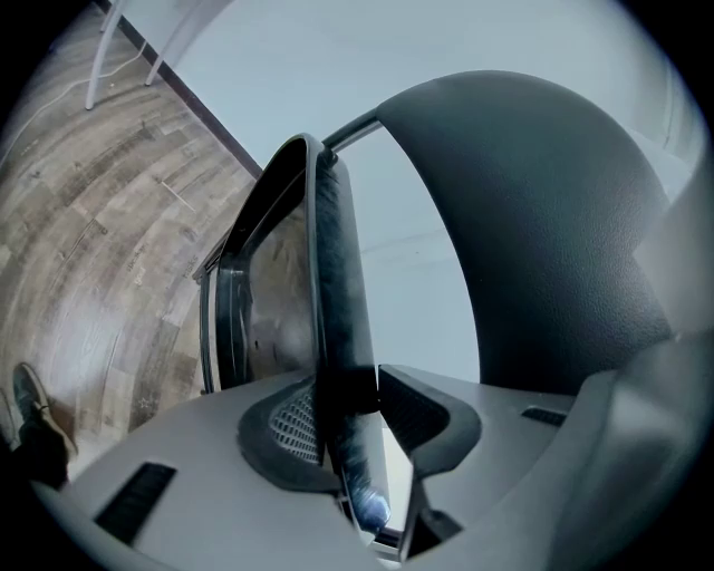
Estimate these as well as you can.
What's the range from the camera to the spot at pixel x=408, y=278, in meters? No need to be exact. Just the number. 0.75
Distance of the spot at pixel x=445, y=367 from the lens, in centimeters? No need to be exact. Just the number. 61
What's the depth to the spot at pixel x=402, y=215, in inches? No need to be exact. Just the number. 34
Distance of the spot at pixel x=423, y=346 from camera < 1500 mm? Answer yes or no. yes
